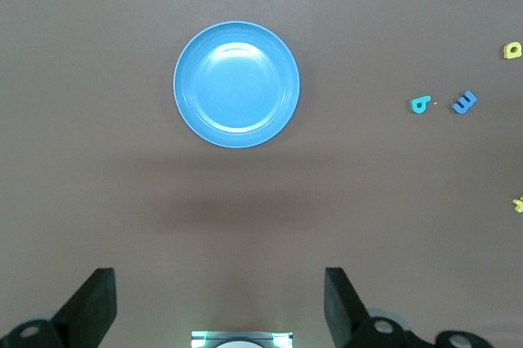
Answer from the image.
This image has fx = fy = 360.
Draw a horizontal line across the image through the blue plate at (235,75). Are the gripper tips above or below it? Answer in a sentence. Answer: In the image, the gripper tips are below the blue plate at (235,75).
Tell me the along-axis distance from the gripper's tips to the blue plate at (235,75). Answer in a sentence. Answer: The gripper's remaining advance to be level with the blue plate is 16.5 in.
